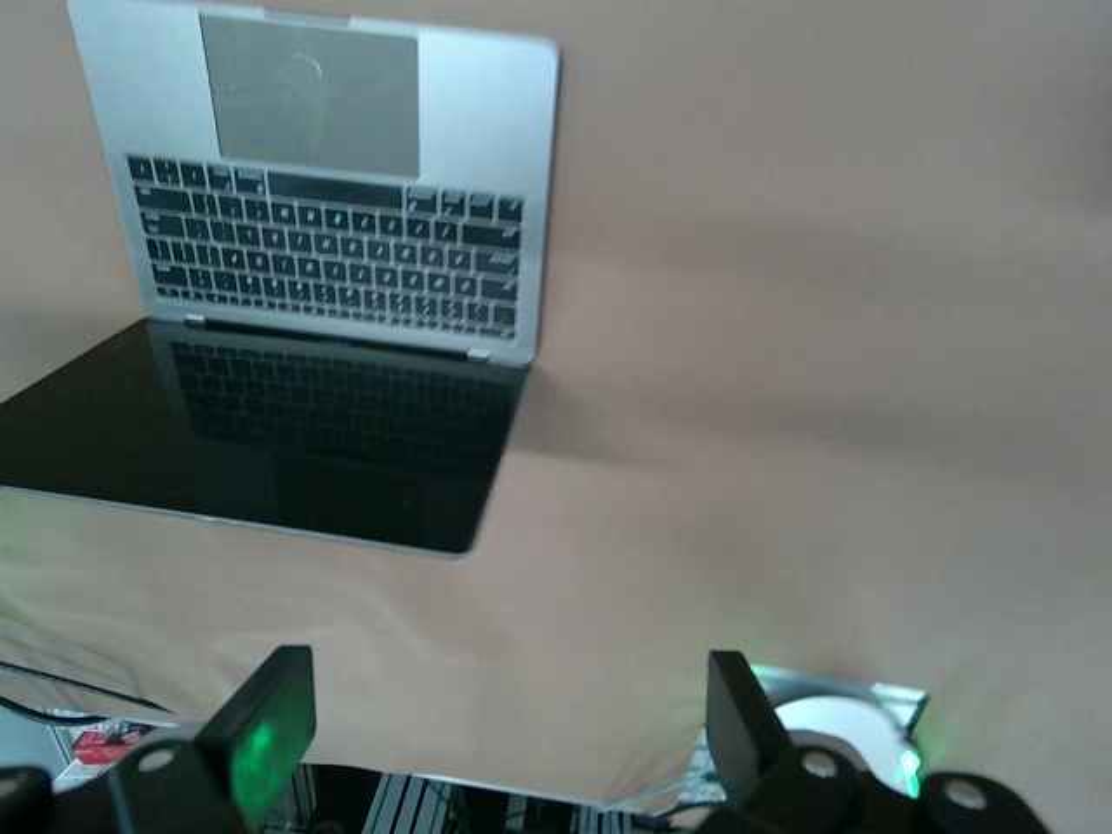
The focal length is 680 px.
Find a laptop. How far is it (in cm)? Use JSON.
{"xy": [330, 181], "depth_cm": 45.0}
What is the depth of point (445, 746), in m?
0.752
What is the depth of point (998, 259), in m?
0.436
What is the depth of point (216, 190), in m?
0.463
